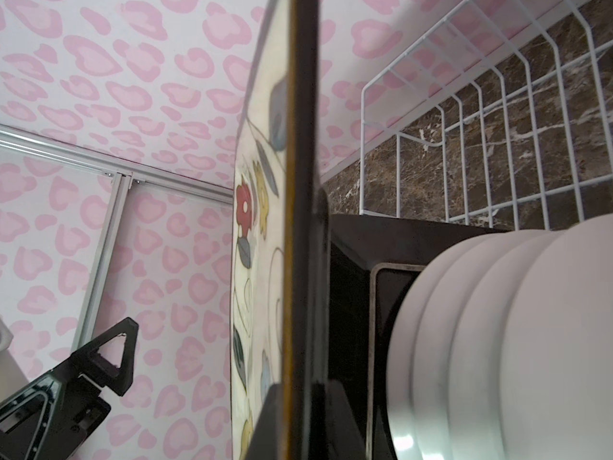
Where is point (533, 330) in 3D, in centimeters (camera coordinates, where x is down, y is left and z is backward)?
(4.2, -10.2, -14.9)

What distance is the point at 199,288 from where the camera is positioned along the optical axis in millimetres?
788

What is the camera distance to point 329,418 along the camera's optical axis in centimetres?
7.4

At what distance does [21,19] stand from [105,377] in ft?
1.505

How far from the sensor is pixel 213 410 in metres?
0.749

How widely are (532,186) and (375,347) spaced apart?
246mm

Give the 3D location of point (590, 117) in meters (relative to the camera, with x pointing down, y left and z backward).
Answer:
(-0.098, -0.260, -0.296)

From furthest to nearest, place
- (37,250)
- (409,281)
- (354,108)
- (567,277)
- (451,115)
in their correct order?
(37,250) → (354,108) → (451,115) → (409,281) → (567,277)

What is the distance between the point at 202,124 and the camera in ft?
1.983

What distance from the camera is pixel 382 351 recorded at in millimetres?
211

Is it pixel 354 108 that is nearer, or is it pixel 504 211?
pixel 504 211

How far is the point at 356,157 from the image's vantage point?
2.037 ft

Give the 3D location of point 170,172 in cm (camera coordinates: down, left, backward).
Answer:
(-13.3, 33.5, -77.8)

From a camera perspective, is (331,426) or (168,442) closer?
(331,426)

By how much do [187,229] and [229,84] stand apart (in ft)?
1.336

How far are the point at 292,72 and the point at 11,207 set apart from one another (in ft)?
2.711

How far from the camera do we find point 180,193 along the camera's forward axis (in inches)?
31.95

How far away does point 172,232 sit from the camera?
2.569ft

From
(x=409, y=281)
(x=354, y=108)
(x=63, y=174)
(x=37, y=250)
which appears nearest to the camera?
(x=409, y=281)

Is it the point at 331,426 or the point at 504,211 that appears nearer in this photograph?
the point at 331,426

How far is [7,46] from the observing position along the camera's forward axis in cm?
46.2

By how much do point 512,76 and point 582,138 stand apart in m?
0.114

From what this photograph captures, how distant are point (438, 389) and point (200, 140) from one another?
0.611 metres
